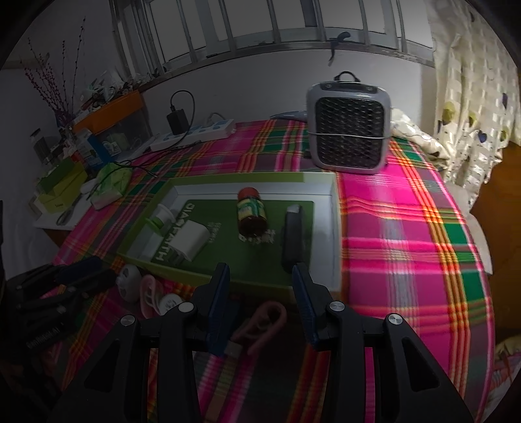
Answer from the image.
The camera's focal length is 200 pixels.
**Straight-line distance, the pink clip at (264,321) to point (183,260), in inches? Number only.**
4.6

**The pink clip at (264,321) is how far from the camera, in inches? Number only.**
5.6

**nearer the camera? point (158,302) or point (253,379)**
point (253,379)

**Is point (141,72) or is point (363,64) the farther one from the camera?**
point (141,72)

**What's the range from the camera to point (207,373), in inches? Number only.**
4.9

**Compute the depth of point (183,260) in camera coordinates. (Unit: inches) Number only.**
8.3

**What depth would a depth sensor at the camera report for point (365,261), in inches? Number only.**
6.8

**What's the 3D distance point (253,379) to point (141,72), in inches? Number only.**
35.0

